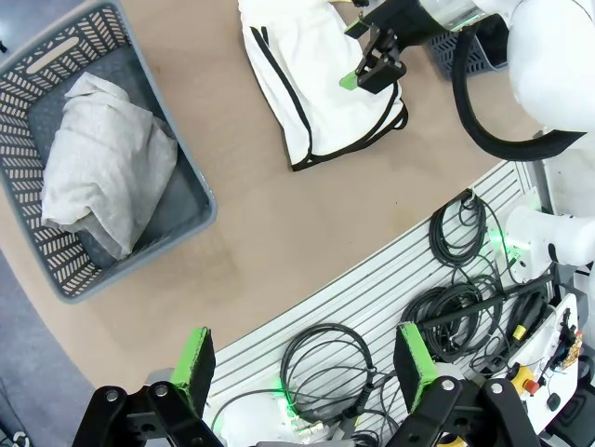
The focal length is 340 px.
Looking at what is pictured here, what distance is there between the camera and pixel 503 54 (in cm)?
44.7

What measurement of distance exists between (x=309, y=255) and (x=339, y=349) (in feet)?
1.00

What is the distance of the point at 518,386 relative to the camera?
732 millimetres

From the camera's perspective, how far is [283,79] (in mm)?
434

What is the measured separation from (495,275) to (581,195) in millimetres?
1310

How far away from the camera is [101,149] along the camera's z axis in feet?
1.05

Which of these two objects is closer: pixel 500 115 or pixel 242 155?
pixel 242 155

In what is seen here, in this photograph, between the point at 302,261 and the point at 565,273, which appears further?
the point at 565,273

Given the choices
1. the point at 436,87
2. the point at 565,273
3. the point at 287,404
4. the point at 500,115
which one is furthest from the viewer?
the point at 565,273

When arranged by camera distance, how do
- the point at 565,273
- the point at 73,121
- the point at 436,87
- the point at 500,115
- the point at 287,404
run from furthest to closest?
the point at 565,273
the point at 287,404
the point at 500,115
the point at 436,87
the point at 73,121

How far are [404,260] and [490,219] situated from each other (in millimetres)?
272

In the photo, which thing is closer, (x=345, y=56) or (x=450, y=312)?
(x=345, y=56)

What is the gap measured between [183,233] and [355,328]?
1.589 ft

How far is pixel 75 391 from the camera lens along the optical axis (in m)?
1.24

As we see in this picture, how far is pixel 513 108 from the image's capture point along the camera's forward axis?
1.887ft

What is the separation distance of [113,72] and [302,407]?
742 mm

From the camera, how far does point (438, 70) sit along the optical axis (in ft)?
1.71

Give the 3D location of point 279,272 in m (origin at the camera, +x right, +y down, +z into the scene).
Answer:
(-0.027, 0.072, 0.501)

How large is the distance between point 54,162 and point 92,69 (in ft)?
0.58

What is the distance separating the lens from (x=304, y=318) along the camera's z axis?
672 millimetres

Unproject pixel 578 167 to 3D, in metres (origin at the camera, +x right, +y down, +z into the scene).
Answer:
(1.568, -0.318, 1.377)

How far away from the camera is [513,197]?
77.2 centimetres

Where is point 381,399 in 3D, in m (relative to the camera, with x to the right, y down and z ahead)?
(0.208, 0.433, 0.735)
